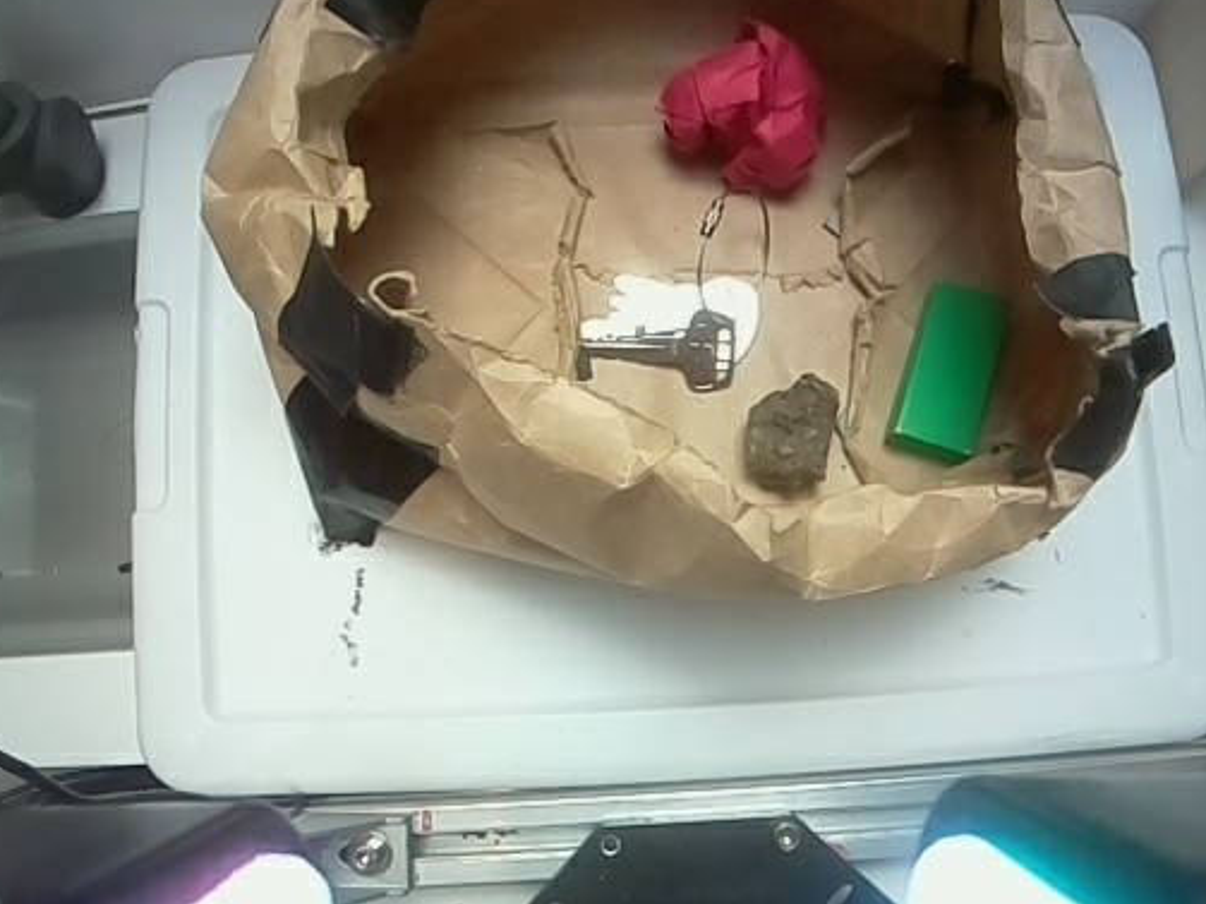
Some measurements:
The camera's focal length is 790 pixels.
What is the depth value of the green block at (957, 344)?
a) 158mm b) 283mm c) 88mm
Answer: b)
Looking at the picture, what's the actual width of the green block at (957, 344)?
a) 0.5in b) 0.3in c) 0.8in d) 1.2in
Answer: d)
